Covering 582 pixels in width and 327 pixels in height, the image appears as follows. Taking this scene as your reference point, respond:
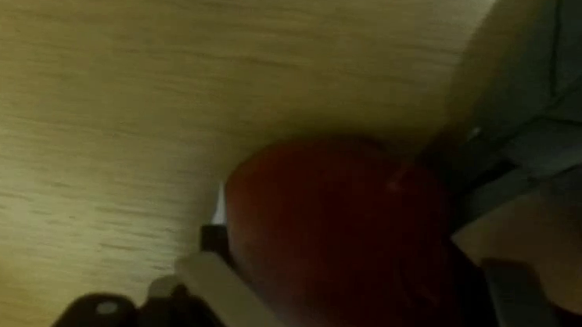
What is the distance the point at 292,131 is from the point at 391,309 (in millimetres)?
64

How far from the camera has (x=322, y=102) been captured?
16.9 centimetres

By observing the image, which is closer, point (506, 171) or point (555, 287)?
point (506, 171)

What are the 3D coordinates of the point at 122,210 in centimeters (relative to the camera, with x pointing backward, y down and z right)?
(-18.8, 1.6, -5.7)

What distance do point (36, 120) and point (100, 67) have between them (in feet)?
0.095

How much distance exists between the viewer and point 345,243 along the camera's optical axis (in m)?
0.139

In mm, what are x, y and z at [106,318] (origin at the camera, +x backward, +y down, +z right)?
(-104, 29, -35)

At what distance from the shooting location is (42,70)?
164mm

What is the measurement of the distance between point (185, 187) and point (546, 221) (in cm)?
11.2

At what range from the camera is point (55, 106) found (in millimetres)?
170

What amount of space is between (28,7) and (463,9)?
11.8 centimetres

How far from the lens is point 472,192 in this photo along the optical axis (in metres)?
0.170

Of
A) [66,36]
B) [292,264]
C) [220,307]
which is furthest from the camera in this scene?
[66,36]

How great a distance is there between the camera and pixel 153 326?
0.112 meters

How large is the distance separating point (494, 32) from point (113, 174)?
0.389 feet

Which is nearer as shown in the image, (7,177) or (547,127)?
(547,127)

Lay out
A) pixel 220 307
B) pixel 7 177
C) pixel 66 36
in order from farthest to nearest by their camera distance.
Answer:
pixel 7 177 → pixel 66 36 → pixel 220 307

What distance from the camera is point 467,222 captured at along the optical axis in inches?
6.81

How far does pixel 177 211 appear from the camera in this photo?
0.618ft

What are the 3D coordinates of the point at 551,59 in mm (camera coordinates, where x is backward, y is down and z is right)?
(-150, -25, 62)

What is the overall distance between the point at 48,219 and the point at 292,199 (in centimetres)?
9.5

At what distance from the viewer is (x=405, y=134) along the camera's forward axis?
0.572 feet

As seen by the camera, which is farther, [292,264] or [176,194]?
[176,194]
